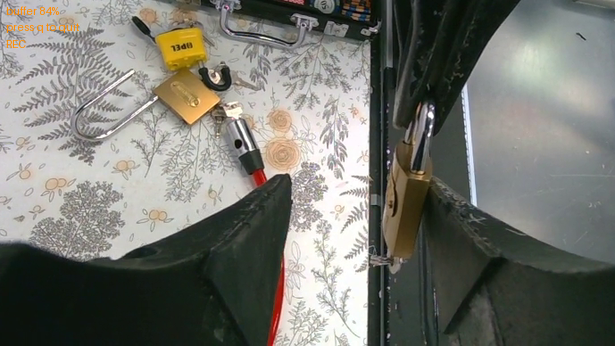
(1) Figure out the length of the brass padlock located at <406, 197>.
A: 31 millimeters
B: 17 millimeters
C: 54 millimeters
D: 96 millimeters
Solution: C
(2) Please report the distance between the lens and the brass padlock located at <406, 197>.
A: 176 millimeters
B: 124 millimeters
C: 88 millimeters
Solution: B
